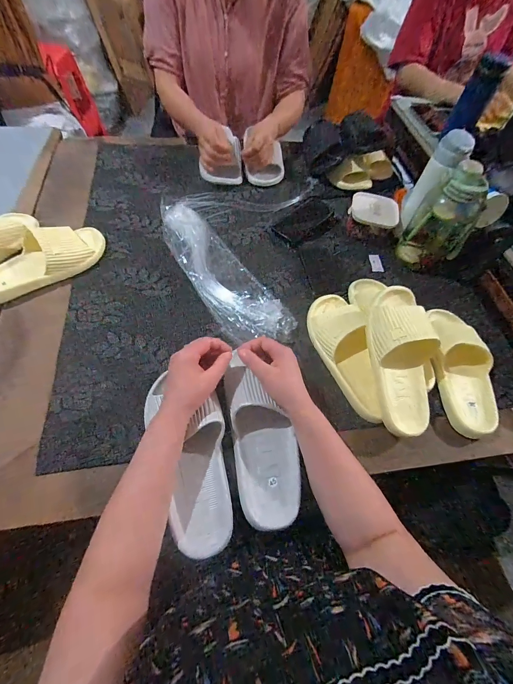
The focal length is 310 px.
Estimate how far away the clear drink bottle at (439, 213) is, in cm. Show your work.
Endpoints: (480, 165), (413, 268)
Real span: about 26.3 cm
Span in the image = sqrt((480 - 413)^2 + (268 - 165)^2) = 123 px
Depth = focal length * real span / span in the image = 310 * 26.3 / 123 = 66.3 cm
